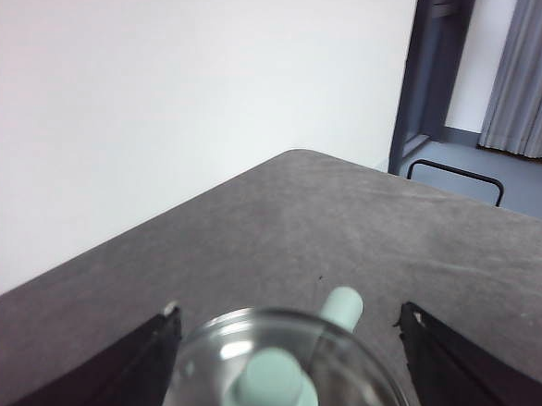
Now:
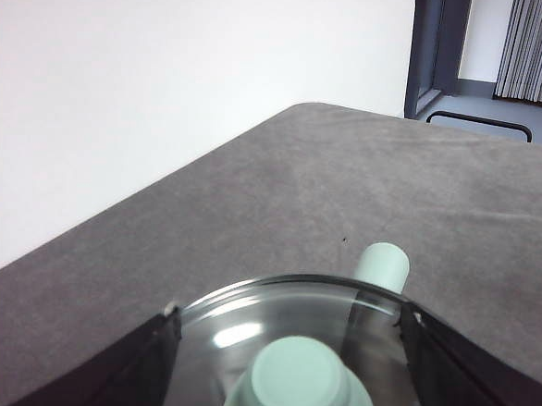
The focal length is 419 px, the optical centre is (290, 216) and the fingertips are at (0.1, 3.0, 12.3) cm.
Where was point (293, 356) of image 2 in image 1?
[273, 361]
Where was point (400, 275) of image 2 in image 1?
[355, 316]
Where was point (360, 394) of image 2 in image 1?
[309, 391]
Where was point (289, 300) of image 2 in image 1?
[273, 329]
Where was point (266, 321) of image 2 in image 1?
[255, 343]
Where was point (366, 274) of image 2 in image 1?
[329, 312]
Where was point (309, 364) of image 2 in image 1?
[282, 369]
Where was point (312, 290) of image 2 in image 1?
[289, 323]
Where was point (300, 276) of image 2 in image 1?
[281, 310]
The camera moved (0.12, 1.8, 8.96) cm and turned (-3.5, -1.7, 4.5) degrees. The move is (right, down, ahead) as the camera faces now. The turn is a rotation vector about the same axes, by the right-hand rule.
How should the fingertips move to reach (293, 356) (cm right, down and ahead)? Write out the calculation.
Same point in image 1: (273, 361)
Lens distortion: small
With the camera's turn undone = (273, 361) rotated by (3.5, 1.7, -4.5) degrees = (296, 333)
Disparity in y = 333 − 356 = -23 px
Pixels from centre = 333 − 216 = 117 px
Depth = (focal length × move down − pixels from centre × move ahead) / disparity = (419 × 1.8 − 117 × 8.96) / (-23) = (754.2 − 1048.32) / (-23) = -294.12 / (-23) = 12.8 cm
Right of the camera = (x − centre x) × depth / focal length = (293 − 290) × 12.8 / 419 = 0.1 cm
Down from the camera = (y − centre y) × depth / focal length = (356 − 216) × 12.8 / 419 = 4.3 cm
Offset = (right, down, depth) − fingertips = (0.1, 4.3, 12.8) − (0.1, 3.0, 12.3) = (0.0, 1.3, 0.5) cm
Between the fingers? maybe
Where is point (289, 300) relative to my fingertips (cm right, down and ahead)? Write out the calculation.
Same point in image 1: (273, 329)
Lens distortion: small
With the camera's turn undone = (273, 329) rotated by (3.5, 1.7, -4.5) degrees = (293, 302)
Disparity in x = 293 − 289 = 4 px, too small to triangulate
Depth by eye ≈ 20.3 cm
Right of the camera = (x − centre x) × depth / focal length = (289 − 290) × 20.3 / 419 = 0.0 cm
Down from the camera = (y − centre y) × depth / focal length = (300 − 216) × 20.3 / 419 = 4.1 cm
Offset = (right, down, depth) − fingertips = (0.0, 4.1, 20.3) − (0.1, 3.0, 12.3) = (-0.1, 1.1, 8.0) cm
Between the fingers? no
